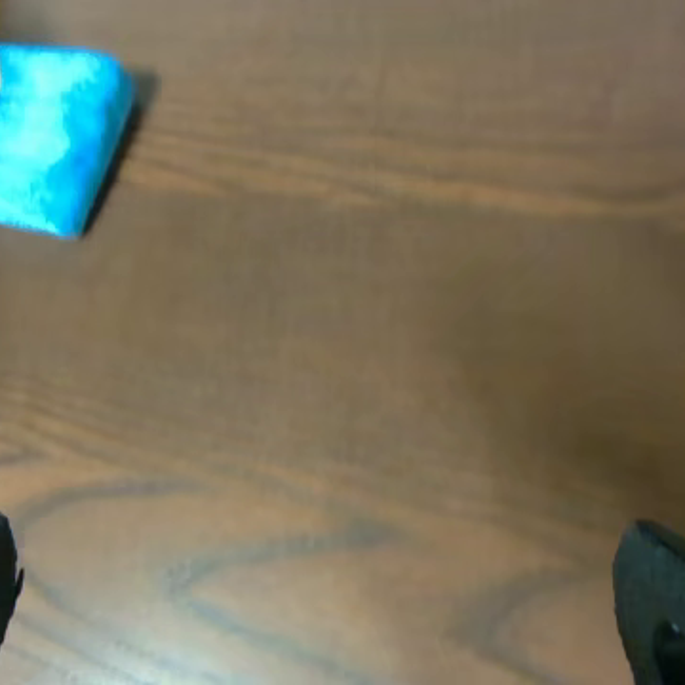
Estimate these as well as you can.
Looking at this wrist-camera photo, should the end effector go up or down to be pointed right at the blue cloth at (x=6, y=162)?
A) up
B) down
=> A)
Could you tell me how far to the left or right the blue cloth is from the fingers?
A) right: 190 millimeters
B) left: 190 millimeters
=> B)
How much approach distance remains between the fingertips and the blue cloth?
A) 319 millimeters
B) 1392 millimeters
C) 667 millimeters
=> A)
